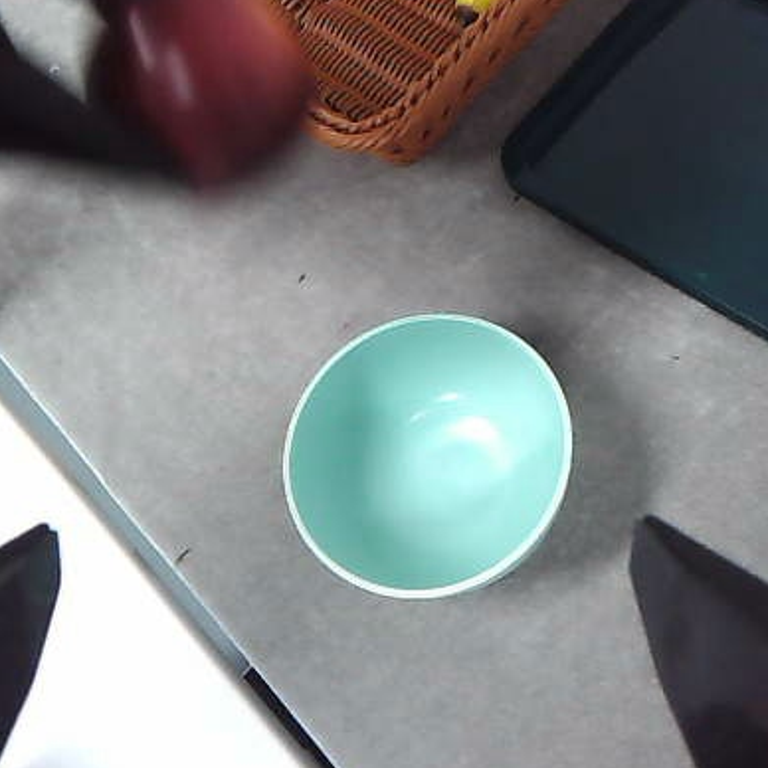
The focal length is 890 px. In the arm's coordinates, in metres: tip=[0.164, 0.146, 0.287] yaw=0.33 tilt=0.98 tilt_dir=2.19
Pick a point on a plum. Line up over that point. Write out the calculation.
Plum: at (208, 70)
Going straight down, the gripper lands at: (612, 761)
Offset right in the picture ≈ -0.053 m
Offset up in the picture ≈ 0.143 m
Picture right, in the arm's axes = (cos(yaw), sin(yaw)) = (cos(0.33), sin(0.33)) = (0.946, 0.324)
Picture up, in the arm's axes = (-sin(yaw), cos(yaw)) = (-0.324, 0.946)
Move = offset right × picture right + offset up × picture up = -0.053 × (0.946, 0.324) + 0.143 × (-0.324, 0.946) = (-0.096, 0.118) m
Goal = tip + move = (0.164, 0.146) + (-0.096, 0.118) = (0.068, 0.264) m
Length of the move = √((-0.096)² + 0.118²) = 0.152 m
Lined up before the move (within 0.02 m)? 0.152 ≥ 0.02, so no
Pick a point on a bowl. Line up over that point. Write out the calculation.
Bowl: at (428, 452)
Going straight down, the gripper lands at: (612, 761)
Offset right in the picture ≈ -0.061 m
Offset up in the picture ≈ 0.128 m
Picture right, in the arm's axes = (cos(yaw), sin(yaw)) = (cos(0.33), sin(0.33)) = (0.946, 0.324)
Picture up, in the arm's axes = (-sin(yaw), cos(yaw)) = (-0.324, 0.946)
Move = offset right × picture right + offset up × picture up = -0.061 × (0.946, 0.324) + 0.128 × (-0.324, 0.946) = (-0.099, 0.101) m
Goal = tip + move = (0.164, 0.146) + (-0.099, 0.101) = (0.065, 0.247) m
Length of the move = √((-0.099)² + 0.101²) = 0.141 m
Lined up before the move (within 0.02 m)? 0.141 ≥ 0.02, so no
